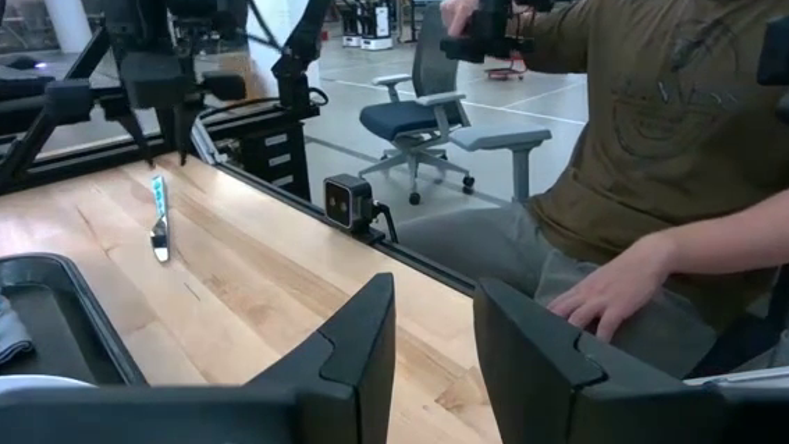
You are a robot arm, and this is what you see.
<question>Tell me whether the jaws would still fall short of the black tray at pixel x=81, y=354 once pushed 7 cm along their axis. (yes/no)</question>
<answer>yes</answer>
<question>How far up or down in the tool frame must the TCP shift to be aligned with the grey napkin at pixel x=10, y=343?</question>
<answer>down by 13.5 cm</answer>
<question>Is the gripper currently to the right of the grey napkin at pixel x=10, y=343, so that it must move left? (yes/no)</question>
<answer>yes</answer>
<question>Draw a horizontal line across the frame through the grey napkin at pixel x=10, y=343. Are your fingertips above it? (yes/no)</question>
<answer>yes</answer>
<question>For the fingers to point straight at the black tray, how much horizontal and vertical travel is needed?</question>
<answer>left by 22.9 cm / down by 14.3 cm</answer>
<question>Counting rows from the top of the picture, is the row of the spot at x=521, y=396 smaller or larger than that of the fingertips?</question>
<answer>larger</answer>
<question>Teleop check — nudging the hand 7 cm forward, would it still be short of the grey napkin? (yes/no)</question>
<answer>yes</answer>
